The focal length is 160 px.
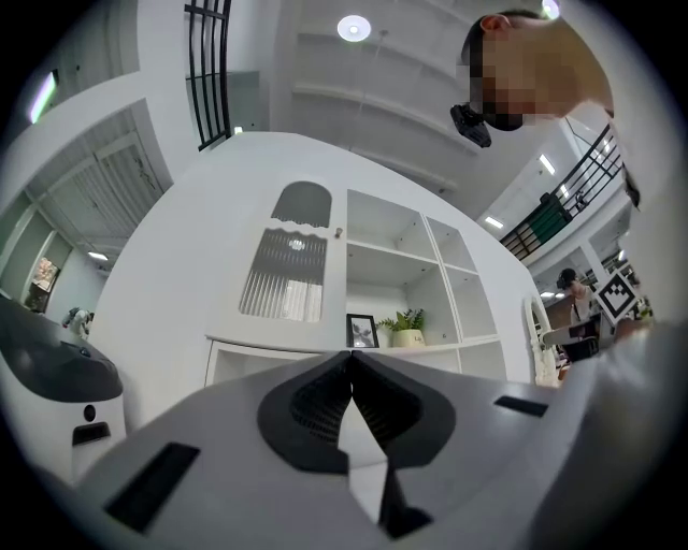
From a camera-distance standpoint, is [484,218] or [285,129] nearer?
[285,129]

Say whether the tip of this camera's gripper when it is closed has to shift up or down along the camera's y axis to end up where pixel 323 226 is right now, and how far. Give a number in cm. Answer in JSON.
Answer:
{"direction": "up", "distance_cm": 19.9}

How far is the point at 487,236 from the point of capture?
1.48 metres

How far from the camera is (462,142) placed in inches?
119.96

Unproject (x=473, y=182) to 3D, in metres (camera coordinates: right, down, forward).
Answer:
(3.762, -2.750, 3.763)

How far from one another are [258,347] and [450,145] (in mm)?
5448

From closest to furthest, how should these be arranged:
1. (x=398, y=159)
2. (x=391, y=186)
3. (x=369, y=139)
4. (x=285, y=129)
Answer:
(x=391, y=186)
(x=285, y=129)
(x=369, y=139)
(x=398, y=159)

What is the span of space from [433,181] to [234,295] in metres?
5.47

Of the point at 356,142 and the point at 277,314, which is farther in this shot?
the point at 356,142

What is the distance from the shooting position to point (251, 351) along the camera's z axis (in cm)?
27.8

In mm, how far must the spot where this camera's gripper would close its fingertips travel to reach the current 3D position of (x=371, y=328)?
526

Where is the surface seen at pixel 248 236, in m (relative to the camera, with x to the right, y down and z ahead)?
(-0.264, -0.098, 0.388)

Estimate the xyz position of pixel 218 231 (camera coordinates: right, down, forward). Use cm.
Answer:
(-69.3, -22.6, 72.3)

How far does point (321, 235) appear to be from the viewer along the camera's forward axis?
459 millimetres

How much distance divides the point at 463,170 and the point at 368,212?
16.922 feet

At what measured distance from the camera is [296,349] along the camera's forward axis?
300mm

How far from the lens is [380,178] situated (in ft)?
4.71

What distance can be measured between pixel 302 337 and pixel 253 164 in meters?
1.52

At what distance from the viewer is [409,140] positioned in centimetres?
330.5

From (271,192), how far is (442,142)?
4.96 metres

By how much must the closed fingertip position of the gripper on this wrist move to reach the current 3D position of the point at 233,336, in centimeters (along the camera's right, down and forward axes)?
(-23.4, 7.2, 16.1)

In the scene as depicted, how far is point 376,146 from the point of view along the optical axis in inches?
139.22

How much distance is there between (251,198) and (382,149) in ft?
13.64

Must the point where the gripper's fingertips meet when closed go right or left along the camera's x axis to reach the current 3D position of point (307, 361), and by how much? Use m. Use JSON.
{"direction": "left", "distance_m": 0.032}

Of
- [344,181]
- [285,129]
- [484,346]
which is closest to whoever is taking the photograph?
[484,346]

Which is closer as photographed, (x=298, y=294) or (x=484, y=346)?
(x=298, y=294)

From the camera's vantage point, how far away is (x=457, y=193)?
13.630 ft
